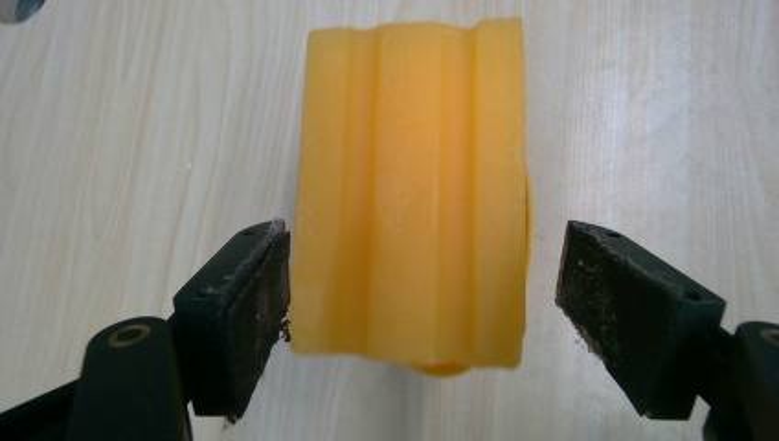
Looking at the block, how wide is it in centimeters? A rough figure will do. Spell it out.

Seven centimetres

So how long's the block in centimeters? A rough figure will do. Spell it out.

Eleven centimetres

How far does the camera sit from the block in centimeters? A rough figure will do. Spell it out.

Twelve centimetres

